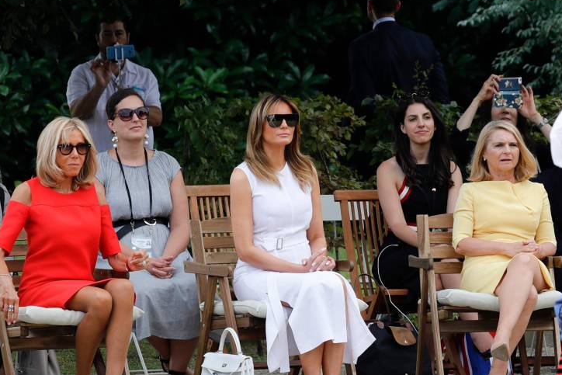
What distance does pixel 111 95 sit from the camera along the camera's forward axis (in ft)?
59.4

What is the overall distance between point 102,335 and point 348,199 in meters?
3.12

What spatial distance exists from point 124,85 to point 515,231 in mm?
3821

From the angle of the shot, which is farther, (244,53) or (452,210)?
(244,53)

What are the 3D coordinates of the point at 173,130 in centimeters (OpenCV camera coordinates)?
(-103, -55, 3134)

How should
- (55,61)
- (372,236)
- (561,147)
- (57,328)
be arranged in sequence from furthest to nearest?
(55,61) > (372,236) > (57,328) > (561,147)

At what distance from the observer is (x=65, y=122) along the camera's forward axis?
15.3 m

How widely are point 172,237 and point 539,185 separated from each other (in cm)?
194

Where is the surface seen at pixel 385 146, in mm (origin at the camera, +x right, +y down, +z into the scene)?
(660, -260, 20631)

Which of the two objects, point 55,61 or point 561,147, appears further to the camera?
point 55,61

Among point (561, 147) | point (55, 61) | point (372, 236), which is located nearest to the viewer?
point (561, 147)

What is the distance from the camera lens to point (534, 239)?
1683 centimetres

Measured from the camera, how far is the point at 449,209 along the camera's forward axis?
57.5 feet

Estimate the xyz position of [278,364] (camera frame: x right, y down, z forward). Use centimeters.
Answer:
(-1, 84, 1545)

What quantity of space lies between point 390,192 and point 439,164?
36cm

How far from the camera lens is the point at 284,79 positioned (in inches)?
1306

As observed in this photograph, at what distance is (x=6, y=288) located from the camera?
47.9 ft

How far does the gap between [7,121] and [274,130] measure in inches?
627

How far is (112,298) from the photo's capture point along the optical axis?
1491 cm

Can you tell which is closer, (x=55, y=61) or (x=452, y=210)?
(x=452, y=210)

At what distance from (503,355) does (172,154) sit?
1323 cm

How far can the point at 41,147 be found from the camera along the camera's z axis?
609 inches

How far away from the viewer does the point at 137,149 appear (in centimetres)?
1685
